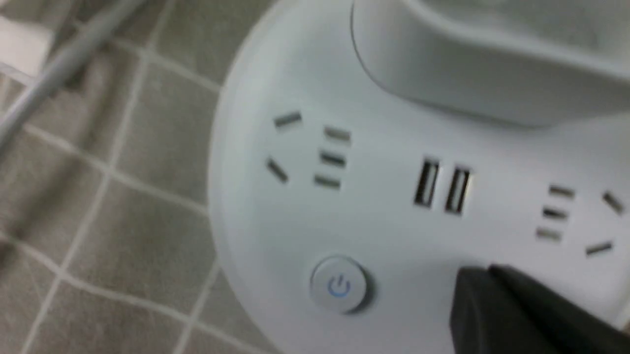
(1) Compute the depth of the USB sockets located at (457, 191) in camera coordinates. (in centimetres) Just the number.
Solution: 12.7
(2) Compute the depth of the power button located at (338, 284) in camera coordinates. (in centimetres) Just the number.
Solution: 12.7
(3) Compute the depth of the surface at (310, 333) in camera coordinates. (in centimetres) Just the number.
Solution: 13.1
